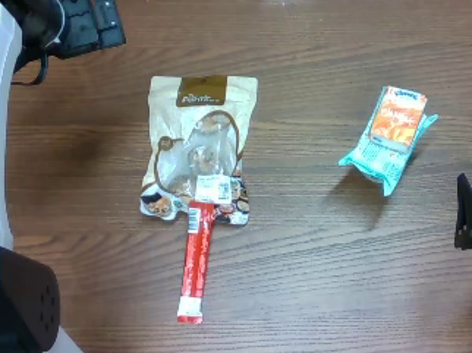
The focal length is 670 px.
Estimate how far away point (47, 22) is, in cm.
60.8
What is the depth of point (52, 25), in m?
0.619
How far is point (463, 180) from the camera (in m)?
0.734
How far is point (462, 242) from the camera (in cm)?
71.4
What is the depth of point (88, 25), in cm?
66.5
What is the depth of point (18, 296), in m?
0.437
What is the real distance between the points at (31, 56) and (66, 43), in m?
0.037
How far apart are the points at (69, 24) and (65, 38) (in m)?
0.015
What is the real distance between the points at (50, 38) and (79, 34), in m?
0.037
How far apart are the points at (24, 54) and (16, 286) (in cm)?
30.1
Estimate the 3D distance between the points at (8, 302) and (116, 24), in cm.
34.3
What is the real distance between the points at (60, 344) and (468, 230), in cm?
40.8
